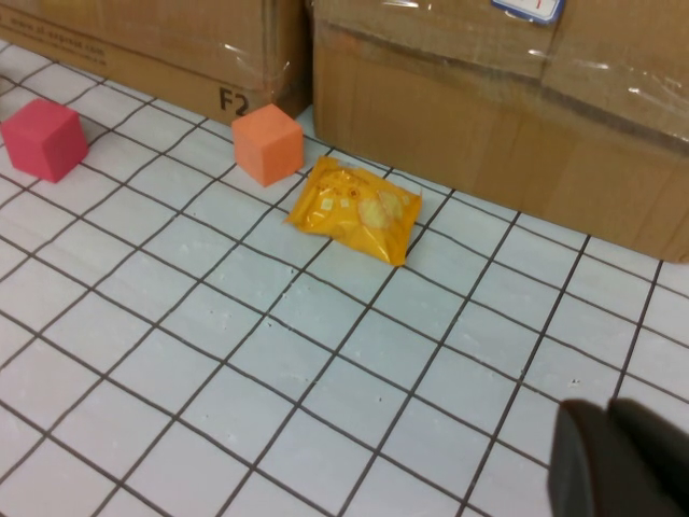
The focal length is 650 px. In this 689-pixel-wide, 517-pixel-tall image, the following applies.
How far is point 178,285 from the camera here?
15.15 inches

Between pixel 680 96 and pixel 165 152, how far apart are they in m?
0.321

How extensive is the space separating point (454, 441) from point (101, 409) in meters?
0.179

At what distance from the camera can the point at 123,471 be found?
1.024 feet

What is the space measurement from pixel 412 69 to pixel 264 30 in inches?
3.70

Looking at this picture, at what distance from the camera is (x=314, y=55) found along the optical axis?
430 mm

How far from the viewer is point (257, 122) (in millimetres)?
433

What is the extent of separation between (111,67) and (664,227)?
1.324 feet

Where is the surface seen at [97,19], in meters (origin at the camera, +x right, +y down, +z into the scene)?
(-0.173, -0.178, 0.464)

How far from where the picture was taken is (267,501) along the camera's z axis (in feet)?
1.010

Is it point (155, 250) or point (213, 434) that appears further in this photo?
point (155, 250)

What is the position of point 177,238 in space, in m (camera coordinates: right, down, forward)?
(-0.103, -0.021, 0.408)

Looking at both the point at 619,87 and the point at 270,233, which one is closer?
the point at 619,87

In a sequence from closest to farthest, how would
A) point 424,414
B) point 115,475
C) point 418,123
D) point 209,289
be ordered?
point 115,475 → point 424,414 → point 209,289 → point 418,123

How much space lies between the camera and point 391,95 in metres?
0.421

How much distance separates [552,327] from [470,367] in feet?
0.198

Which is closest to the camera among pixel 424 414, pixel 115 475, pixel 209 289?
pixel 115 475

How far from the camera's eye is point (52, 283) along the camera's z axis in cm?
37.9

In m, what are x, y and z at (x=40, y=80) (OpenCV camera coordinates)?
(-0.229, -0.146, 0.499)

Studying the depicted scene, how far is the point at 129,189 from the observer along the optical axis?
0.433 meters

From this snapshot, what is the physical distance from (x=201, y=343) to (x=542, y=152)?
232mm

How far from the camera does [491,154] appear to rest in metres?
0.418
